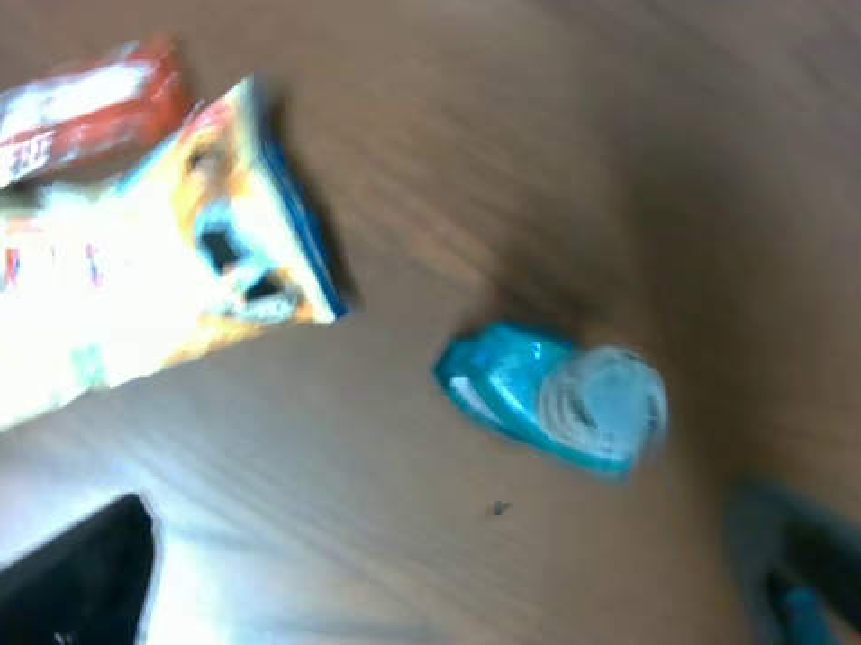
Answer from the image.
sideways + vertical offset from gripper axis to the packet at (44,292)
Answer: 17.9 cm left, 3.2 cm down
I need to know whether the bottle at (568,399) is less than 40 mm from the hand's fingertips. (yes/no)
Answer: no
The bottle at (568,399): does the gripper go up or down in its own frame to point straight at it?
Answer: down
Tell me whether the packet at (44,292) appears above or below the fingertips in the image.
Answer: above
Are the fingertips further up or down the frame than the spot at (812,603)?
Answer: up
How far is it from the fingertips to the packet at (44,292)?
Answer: 25.6 cm
